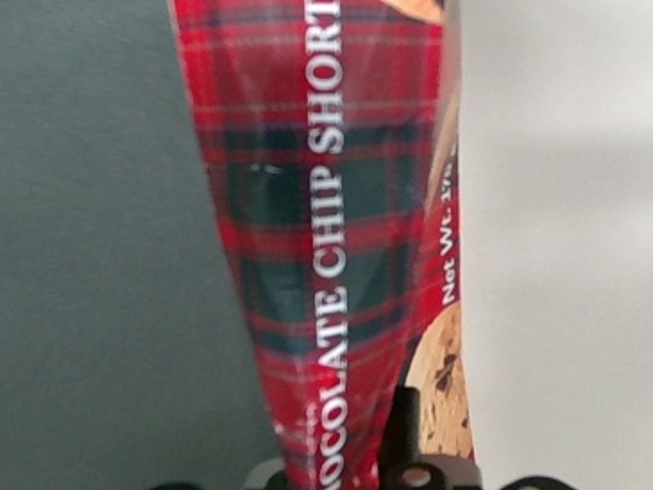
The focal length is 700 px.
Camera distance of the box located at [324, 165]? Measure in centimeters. 8.5 centimetres
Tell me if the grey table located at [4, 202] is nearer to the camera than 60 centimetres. yes
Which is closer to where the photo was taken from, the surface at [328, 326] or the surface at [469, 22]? the surface at [328, 326]
